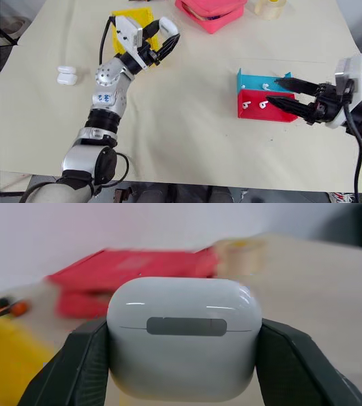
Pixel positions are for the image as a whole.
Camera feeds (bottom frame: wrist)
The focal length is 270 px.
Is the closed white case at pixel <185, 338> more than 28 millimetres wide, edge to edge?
yes

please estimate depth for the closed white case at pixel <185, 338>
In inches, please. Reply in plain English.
The distance between the lens and the closed white case at pixel <185, 338> is 3.4 inches.

